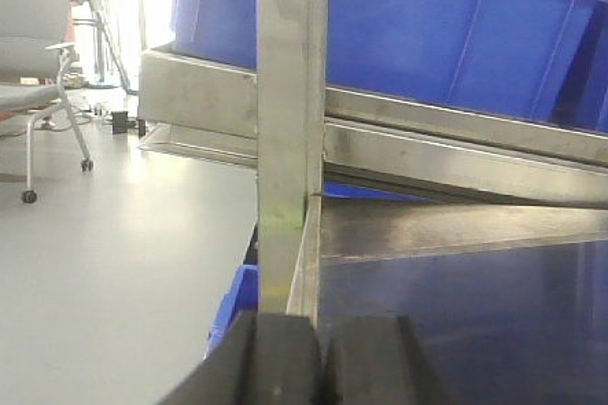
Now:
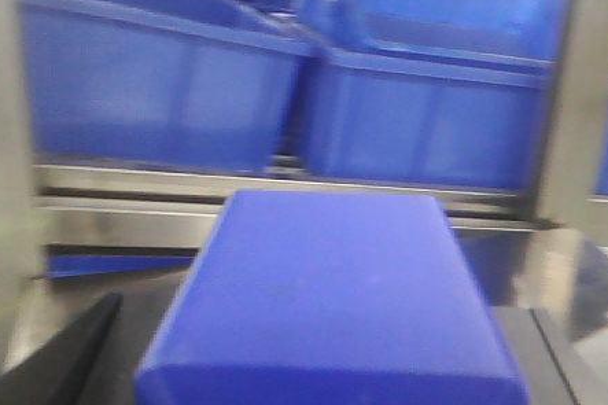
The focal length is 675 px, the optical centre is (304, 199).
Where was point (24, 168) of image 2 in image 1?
[319, 82]
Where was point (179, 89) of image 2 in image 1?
[463, 31]
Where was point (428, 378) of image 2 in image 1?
out of view
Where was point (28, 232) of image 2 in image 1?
[312, 144]
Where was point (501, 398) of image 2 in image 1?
out of view
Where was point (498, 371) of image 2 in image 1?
out of view
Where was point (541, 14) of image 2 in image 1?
out of view
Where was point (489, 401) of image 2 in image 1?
out of view
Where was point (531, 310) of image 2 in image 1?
out of view
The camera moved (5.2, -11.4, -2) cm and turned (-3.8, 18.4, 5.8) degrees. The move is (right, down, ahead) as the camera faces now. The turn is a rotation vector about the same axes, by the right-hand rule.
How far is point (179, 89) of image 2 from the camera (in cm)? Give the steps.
In image 1: (463, 31)
Lens distortion: small
Without the rotation = (463, 31) rotated by (3.8, -18.4, -5.8) degrees = (224, -18)
Parallax in y = -18 - 89 = -107 px
Pixels from centre = -18 - 199 = -217 px
Depth = (focal length * move down - pixels from centre * move ahead) / parallax = (675 * (-11.4) - (-217) * (-2)) / (-107) = (-7695 - 434) / (-107) = -8129 / (-107) = 76.0 cm
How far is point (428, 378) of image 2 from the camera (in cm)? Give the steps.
In image 1: out of view, so can't triangulate
Depth by eye ≈ 7.1 cm
